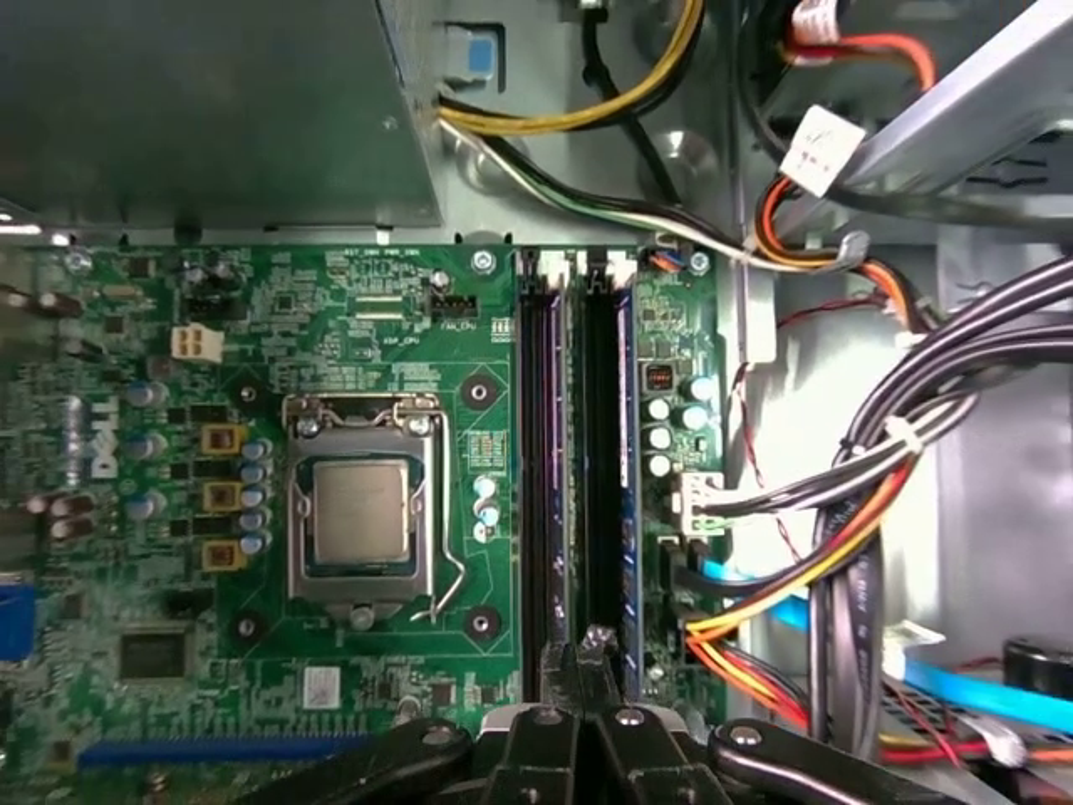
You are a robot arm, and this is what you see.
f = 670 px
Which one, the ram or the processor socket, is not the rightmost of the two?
the processor socket
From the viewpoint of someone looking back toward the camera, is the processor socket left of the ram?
no
